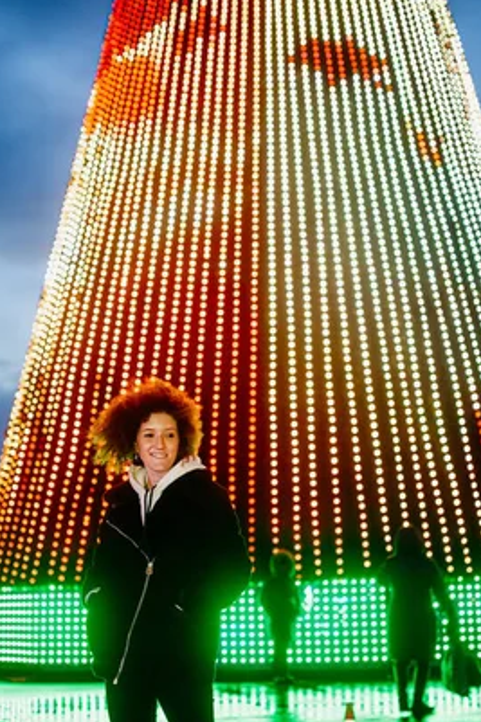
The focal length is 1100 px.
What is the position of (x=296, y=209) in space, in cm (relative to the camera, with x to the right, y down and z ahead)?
(78, -213, 1579)

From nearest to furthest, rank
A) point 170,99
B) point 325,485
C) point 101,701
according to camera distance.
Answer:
point 101,701 < point 325,485 < point 170,99

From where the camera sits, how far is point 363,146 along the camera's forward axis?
16.4 m

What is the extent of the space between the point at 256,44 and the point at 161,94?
63.6 inches

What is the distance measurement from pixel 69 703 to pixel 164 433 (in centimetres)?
825

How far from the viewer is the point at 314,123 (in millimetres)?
16382

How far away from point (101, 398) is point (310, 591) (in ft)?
13.3

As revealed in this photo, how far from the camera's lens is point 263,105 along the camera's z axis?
16.4 metres

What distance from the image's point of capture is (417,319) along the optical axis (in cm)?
1552

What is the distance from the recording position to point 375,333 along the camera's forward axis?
15.2 metres

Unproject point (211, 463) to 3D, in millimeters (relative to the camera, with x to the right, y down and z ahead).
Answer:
(-377, 1346, 14409)

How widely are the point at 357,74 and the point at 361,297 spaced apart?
372 centimetres

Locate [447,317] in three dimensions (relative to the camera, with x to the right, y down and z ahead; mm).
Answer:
(2912, -601, 15719)

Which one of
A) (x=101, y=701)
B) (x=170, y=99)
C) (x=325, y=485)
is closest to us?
(x=101, y=701)

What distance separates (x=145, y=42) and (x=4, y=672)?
32.9 ft

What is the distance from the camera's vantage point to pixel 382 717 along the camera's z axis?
990 cm

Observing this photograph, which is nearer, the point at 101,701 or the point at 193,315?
the point at 101,701

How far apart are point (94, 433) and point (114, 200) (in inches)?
508

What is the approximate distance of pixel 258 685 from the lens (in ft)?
44.1

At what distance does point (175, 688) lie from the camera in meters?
3.78

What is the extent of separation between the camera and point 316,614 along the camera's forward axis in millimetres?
13951

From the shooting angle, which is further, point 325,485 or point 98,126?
point 98,126
